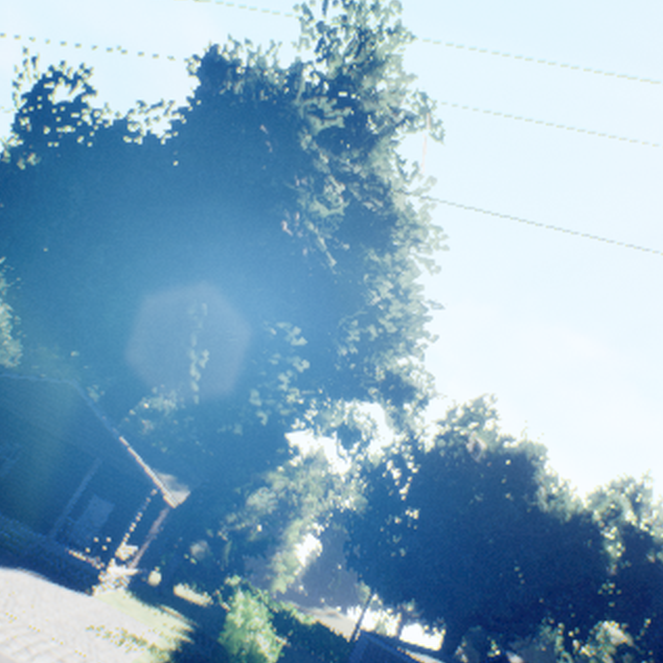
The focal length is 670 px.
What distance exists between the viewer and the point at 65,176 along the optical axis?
31.4 metres

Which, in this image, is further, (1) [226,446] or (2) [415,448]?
(2) [415,448]

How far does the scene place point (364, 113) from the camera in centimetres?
3625

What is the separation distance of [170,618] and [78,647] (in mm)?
15512

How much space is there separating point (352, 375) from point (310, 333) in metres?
9.17

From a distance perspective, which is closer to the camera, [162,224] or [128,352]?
[162,224]

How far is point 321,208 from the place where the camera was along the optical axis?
32.0 metres

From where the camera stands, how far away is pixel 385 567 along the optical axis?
55.9 metres

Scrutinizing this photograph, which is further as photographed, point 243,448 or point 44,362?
point 44,362

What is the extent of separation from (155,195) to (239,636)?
2171 cm

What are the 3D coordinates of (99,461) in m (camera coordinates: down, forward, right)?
(5.19, 27.65, -9.39)

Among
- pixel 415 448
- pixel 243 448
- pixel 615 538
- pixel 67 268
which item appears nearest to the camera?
pixel 67 268

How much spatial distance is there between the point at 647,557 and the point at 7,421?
133 feet

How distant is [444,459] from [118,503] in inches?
1361

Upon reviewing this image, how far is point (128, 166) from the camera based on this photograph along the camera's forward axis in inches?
1268

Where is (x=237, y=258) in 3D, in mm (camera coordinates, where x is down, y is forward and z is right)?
(-3668, 32865, -4600)

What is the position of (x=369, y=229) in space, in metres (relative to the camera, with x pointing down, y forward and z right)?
(-6.60, 42.26, 2.42)

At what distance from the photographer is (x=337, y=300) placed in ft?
139

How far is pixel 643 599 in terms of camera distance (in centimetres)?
4153

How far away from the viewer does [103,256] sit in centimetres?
3970

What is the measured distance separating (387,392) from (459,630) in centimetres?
2245

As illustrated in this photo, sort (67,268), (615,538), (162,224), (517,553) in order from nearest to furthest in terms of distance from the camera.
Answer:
(162,224)
(67,268)
(615,538)
(517,553)

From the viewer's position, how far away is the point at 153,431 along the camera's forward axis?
74736 millimetres
